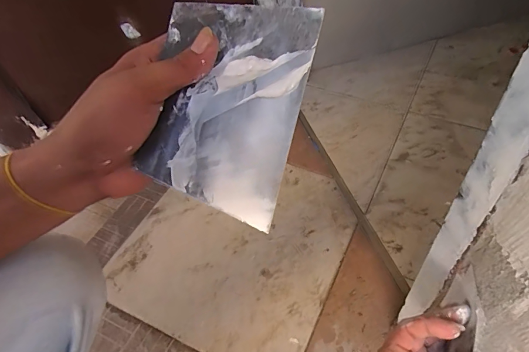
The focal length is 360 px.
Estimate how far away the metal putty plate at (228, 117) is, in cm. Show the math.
Endpoints: (302, 6), (247, 224)
Real size ≈ 14.8 cm
Size in pixels = √((302 - 247)² + (224 - 6)²) = 225 px
Distance = focal length × real size / size in pixels = 360 × 14.8 / 225 = 23.7 cm
